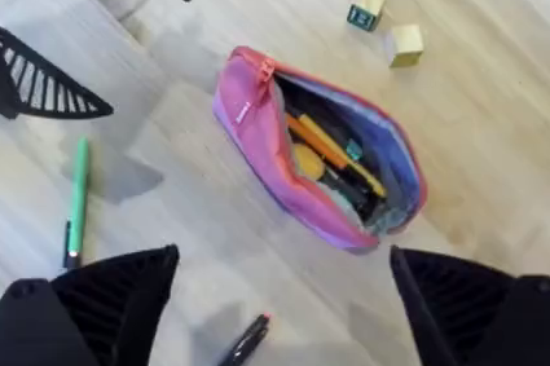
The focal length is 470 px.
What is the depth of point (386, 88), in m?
0.505
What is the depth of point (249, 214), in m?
0.466
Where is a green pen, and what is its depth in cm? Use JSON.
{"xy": [83, 151], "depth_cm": 45.6}
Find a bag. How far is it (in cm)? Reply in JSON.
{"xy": [350, 220], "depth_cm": 39.1}
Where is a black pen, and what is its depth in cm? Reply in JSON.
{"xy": [243, 348], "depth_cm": 43.3}
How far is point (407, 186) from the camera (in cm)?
42.2
